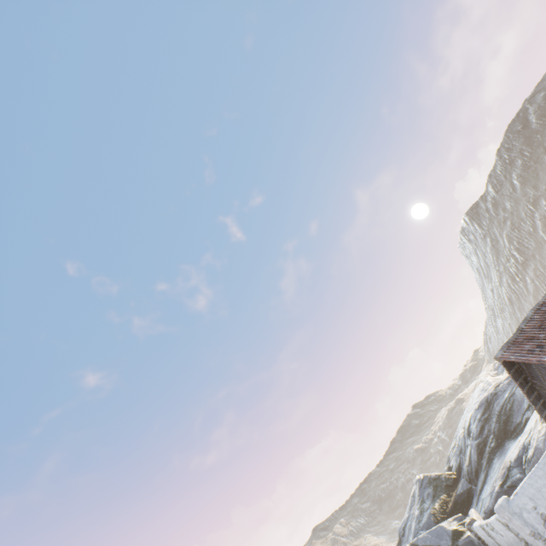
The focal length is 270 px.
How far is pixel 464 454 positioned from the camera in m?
25.5

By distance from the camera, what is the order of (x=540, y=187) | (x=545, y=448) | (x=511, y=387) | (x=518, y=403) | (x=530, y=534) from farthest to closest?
(x=540, y=187) > (x=511, y=387) > (x=518, y=403) > (x=545, y=448) > (x=530, y=534)

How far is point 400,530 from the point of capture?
84.3 feet

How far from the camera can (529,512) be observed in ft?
36.7

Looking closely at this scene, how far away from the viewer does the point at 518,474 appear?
56.8ft

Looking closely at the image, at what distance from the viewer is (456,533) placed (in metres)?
17.8

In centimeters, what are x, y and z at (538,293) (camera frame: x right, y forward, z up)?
(7708, 7919, -582)

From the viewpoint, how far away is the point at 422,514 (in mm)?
22453

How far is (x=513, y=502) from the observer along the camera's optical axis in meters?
11.5

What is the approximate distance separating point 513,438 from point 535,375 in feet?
47.8

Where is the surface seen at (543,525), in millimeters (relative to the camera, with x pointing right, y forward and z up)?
(10767, 10852, -10055)

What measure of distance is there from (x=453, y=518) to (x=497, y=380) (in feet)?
44.7

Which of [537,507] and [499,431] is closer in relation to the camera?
[537,507]

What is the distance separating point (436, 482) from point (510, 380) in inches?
451

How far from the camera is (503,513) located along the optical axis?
1144 cm

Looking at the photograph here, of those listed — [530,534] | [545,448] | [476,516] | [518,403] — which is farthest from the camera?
[518,403]

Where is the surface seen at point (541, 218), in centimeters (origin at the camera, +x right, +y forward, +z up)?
(7635, 7769, 1542)

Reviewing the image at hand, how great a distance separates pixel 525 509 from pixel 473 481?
15.3m

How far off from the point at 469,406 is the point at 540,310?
2205 centimetres

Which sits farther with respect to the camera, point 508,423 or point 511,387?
point 511,387

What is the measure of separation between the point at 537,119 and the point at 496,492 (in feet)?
348

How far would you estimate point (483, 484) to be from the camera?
70.1 feet

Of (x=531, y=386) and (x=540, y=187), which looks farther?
(x=540, y=187)
